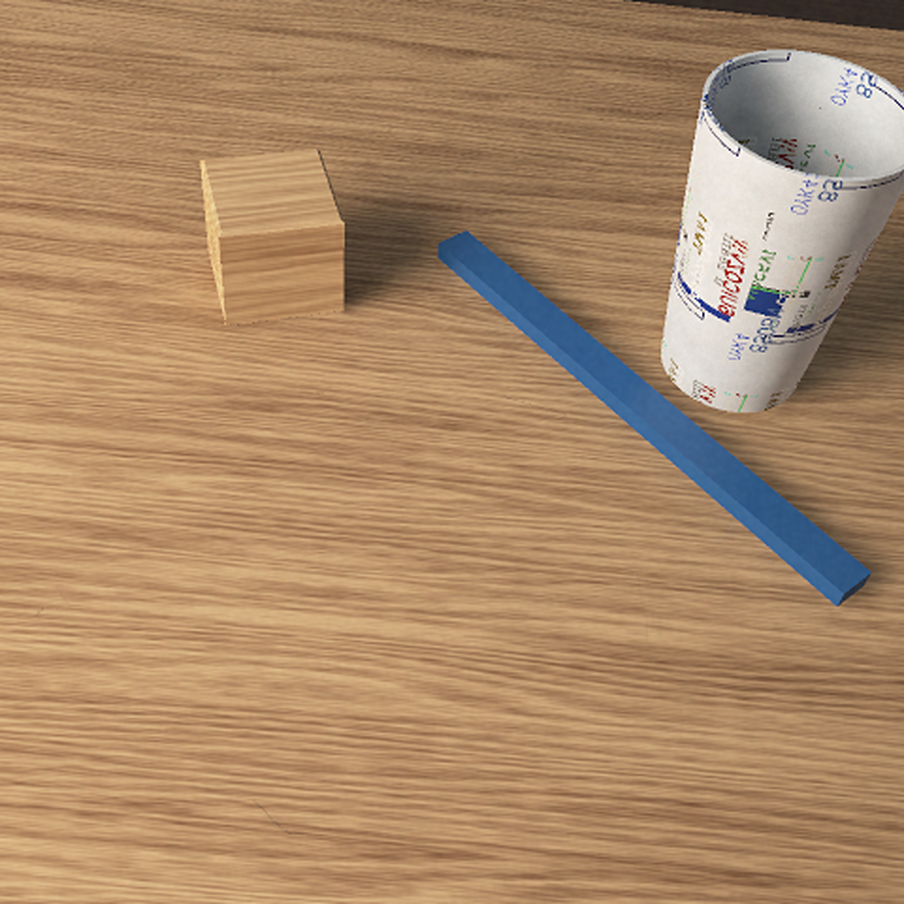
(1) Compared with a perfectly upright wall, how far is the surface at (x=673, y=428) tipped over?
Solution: Approx. 89°.
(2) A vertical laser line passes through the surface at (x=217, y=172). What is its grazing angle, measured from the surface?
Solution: Approx. 89°.
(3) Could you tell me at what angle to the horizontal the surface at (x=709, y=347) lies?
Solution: Approx. 85°.
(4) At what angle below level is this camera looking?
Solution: Approx. 49°.
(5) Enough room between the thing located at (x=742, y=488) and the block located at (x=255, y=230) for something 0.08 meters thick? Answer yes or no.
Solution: No.
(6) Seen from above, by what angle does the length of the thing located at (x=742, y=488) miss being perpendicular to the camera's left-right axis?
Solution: Approx. 44°.
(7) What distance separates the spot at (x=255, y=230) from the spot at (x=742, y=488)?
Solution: Approx. 0.22 meters.
